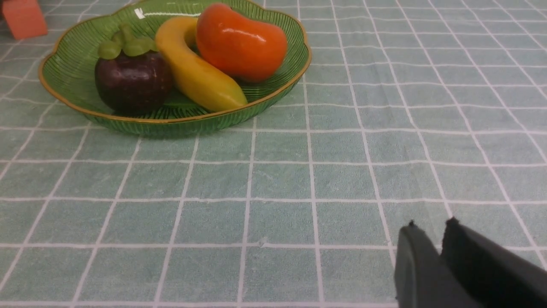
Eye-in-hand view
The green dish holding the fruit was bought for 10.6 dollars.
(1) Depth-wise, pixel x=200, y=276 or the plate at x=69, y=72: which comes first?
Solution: Pixel x=200, y=276.
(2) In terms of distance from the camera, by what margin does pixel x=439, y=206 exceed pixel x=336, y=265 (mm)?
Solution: 37 millimeters.
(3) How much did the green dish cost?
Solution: The green dish cost 10.6 dollars.
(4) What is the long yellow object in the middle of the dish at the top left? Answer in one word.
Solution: Banana
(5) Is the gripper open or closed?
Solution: Hard to tell; only partly visible
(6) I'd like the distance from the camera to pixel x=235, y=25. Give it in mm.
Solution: 348 millimeters.
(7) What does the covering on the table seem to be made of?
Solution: It seems to be made of fabric, like a woven tablecloth.
